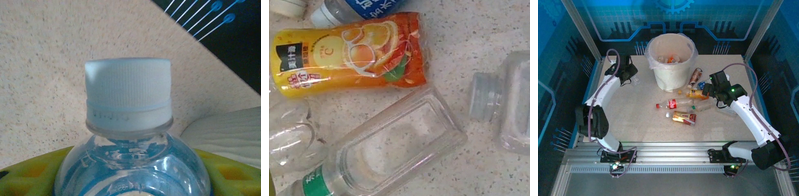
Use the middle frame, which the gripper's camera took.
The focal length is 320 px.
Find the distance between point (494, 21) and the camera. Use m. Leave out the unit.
0.298

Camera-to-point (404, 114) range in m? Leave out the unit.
0.248

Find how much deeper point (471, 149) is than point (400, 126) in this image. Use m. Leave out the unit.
0.046

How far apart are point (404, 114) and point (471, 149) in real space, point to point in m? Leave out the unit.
0.083

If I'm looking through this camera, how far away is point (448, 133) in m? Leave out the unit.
0.243

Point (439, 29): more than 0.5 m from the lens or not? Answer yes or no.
No.

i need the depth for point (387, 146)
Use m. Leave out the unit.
0.247

